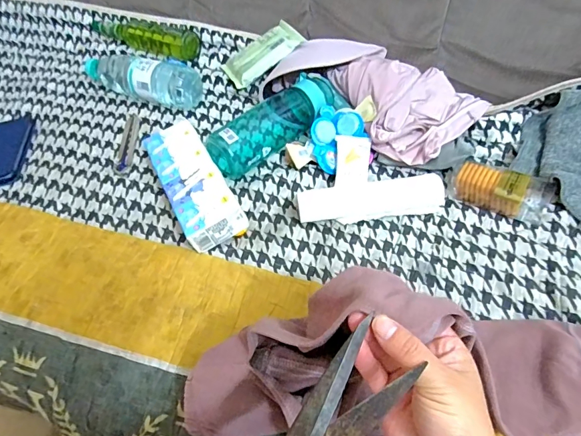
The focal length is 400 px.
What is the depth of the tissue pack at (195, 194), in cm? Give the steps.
Edges: (167, 127), (224, 242)
Real size: about 17.2 cm
Size in the image = sqrt((224 - 167)^2 + (242 - 127)^2) = 128 px
Depth = focal length * real size / size in the image = 400 * 17.2 / 128 = 53.8 cm
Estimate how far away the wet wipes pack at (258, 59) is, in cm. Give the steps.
Edges: (230, 79), (294, 28)
Real size: about 13.5 cm
Size in the image = sqrt((294 - 230)^2 + (79 - 28)^2) = 82 px
Depth = focal length * real size / size in the image = 400 * 13.5 / 82 = 65.9 cm
